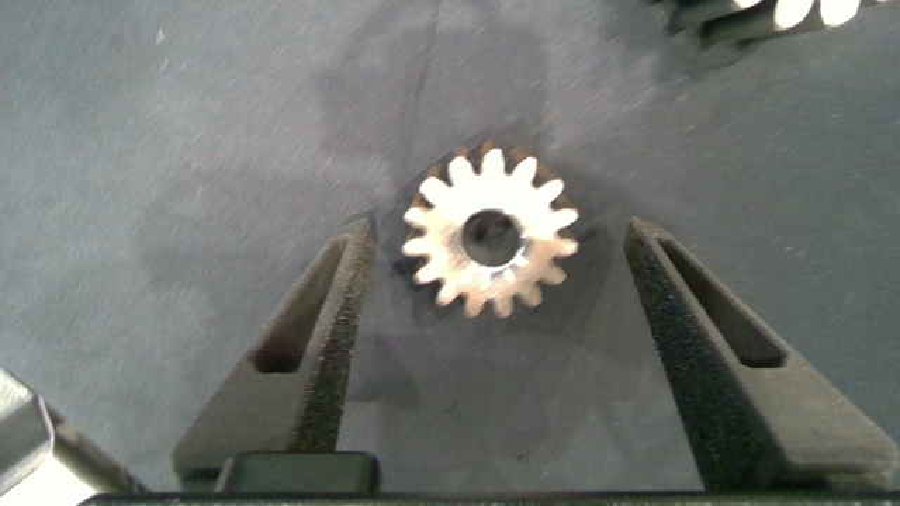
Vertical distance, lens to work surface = 130 mm
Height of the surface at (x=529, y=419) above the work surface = 0 mm
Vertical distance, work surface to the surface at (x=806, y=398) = 70 mm
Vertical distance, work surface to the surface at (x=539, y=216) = 25 mm
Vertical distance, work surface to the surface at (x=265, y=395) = 69 mm
